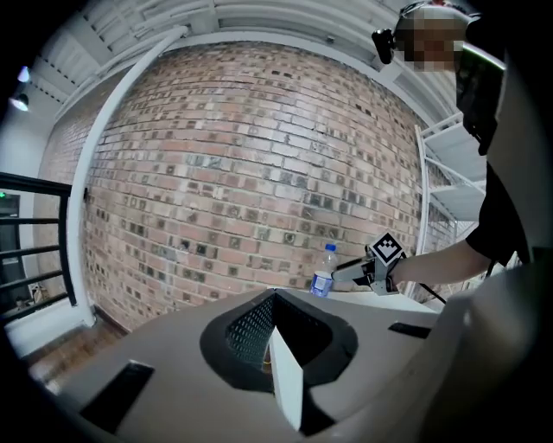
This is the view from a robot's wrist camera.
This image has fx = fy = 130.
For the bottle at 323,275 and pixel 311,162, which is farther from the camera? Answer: pixel 311,162
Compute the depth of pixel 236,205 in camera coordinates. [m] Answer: 0.505 m
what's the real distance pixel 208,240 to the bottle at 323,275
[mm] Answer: 442 mm
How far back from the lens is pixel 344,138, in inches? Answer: 22.1 in
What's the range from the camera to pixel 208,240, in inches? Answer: 19.4 in
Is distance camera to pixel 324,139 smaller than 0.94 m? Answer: yes
